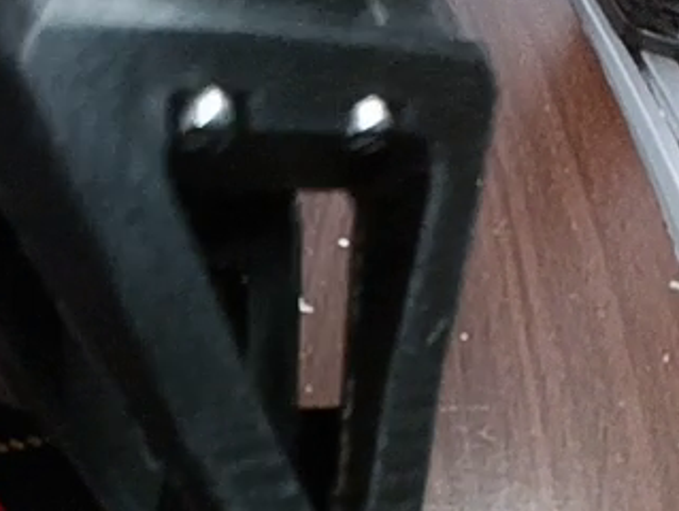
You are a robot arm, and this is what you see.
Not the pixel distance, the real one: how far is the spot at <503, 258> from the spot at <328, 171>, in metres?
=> 0.117 m.
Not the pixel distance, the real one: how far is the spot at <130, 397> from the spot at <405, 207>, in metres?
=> 0.039 m.
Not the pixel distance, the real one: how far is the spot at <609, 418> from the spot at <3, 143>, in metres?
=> 0.141 m.
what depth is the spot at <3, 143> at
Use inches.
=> 2.5 in.
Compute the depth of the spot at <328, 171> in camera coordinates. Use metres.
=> 0.085 m.
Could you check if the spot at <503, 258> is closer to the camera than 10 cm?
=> No.
